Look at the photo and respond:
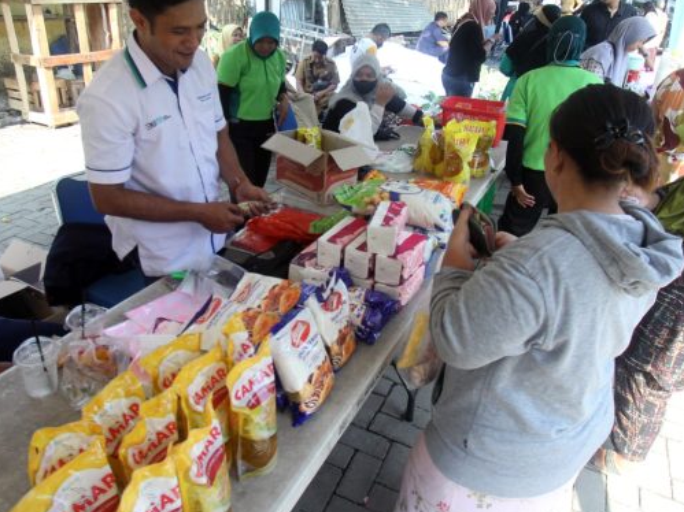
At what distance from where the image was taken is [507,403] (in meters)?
1.35

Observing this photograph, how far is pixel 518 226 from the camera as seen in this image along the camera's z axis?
390cm

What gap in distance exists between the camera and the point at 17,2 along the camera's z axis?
6708 millimetres

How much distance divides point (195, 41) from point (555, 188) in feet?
3.99

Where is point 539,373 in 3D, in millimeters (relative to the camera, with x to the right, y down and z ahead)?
(443, 265, 1300)

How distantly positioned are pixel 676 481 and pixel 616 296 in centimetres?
201

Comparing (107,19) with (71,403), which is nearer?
(71,403)

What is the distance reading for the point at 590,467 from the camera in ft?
9.02

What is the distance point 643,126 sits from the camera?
1243 millimetres

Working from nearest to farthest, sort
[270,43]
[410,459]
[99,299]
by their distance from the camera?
[410,459] → [99,299] → [270,43]

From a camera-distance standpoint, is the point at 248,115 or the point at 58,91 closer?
the point at 248,115

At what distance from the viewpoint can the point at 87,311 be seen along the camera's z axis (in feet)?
5.86

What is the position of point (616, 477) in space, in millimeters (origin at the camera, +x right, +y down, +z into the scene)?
(1256, 1024, 2711)

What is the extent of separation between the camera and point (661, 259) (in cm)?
118

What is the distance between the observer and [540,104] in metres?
3.35

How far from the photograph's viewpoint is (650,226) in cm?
127

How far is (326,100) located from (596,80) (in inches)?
104

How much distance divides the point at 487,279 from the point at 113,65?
4.70 feet

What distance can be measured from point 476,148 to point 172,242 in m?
1.80

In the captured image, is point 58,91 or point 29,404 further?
point 58,91

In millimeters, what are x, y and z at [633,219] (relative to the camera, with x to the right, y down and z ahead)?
(633, -83, 1263)

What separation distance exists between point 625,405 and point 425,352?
4.71ft

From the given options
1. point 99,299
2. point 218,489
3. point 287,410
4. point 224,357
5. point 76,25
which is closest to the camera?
point 218,489
